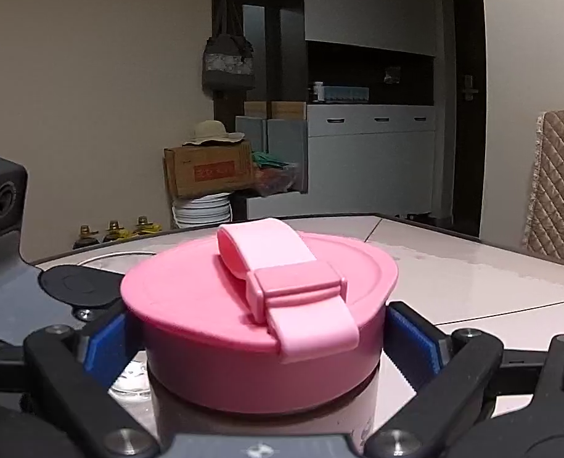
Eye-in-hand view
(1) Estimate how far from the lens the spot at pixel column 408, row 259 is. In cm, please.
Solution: Its depth is about 59.7 cm.
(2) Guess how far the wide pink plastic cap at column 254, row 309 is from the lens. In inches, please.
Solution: The wide pink plastic cap at column 254, row 309 sits about 4.4 in away.
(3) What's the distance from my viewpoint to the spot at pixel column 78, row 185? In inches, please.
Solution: Looks like 88.6 in.
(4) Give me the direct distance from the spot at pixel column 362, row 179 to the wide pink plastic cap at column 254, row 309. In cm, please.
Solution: 274.4 cm
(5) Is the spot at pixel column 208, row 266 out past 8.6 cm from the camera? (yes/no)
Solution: yes
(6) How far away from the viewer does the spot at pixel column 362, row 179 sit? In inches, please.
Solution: Depth: 109.9 in.
